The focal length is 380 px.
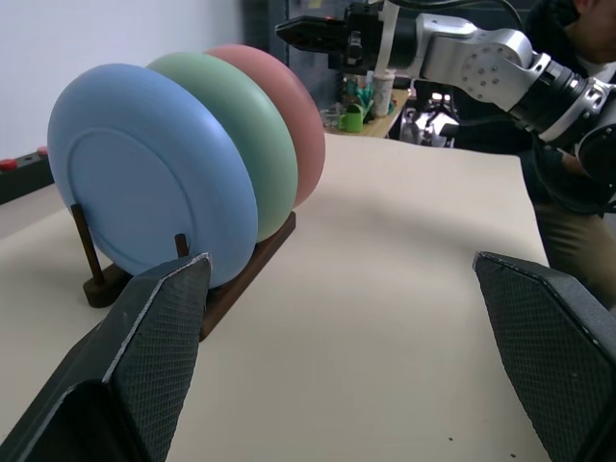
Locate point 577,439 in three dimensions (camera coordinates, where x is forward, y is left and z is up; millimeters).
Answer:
(64, -46, -35)

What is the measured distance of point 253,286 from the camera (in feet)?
1.23

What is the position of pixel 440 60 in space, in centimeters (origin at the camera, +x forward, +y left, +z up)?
(35.2, -12.3, 16.1)

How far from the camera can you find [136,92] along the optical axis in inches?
8.98

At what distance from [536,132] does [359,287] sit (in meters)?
0.23

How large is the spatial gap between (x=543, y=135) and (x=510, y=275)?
1.091ft

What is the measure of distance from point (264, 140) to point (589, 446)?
0.863 ft

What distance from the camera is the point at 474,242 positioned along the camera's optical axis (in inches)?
17.39

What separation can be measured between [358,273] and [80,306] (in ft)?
0.88

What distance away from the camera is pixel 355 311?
0.34 metres

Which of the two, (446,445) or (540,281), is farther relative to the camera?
(446,445)

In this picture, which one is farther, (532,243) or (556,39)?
(556,39)

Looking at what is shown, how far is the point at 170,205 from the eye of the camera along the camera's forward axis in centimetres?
25.7

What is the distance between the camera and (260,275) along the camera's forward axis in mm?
390

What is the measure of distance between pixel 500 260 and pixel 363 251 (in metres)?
0.33

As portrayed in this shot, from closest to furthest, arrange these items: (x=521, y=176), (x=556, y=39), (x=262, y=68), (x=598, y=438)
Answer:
(x=598, y=438)
(x=262, y=68)
(x=521, y=176)
(x=556, y=39)

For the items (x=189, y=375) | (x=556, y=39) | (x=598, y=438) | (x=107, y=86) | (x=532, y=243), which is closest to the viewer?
(x=598, y=438)

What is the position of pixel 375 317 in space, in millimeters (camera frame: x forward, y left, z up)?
(339, -60, -75)

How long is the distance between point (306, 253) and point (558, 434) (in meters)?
0.36

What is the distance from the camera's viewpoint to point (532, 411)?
7.6 centimetres

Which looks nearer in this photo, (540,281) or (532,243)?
(540,281)

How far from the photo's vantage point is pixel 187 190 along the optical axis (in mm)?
246

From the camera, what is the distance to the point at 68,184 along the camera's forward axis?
28.3 cm
